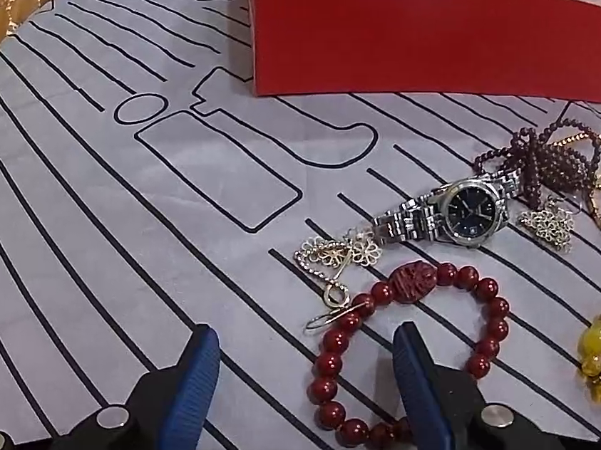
How wide do my fingers need to spread to hold the silver watch? (Unit: centimetres) No need to be exact. Leave out the unit.
2

So how far away from us is the bed sheet at [103, 194] in this picture? (Unit: centimetres) No need to be exact. Leave out the unit.
16

How far away does the silver watch sit from the point where this was shot? (Unit: centimetres) No need to be exact. Leave out the unit.
15

How far from the silver watch at [467, 210] is the red box at [364, 1]? (Unit: centimetres) No need to be exact. Leave out the unit.
10

What is the depth value of the red box? (Unit: centimetres) No need to be exact. Leave out the unit.
17

